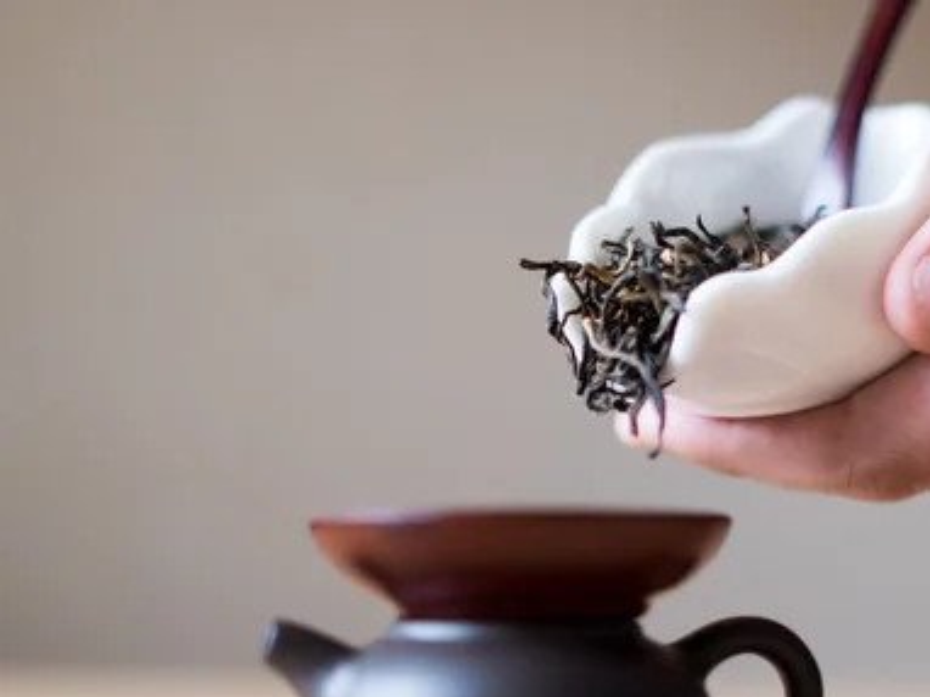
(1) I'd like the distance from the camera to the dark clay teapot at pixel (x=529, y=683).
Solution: It's 0.523 meters away.
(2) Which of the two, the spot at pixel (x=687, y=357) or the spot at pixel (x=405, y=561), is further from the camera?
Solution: Probably the spot at pixel (x=687, y=357).
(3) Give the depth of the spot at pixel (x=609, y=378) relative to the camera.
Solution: Around 0.643 meters.
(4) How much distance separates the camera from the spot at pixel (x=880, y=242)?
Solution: Its depth is about 0.622 meters.
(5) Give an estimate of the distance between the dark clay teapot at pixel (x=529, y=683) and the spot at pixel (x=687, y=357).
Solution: Roughly 0.123 meters.
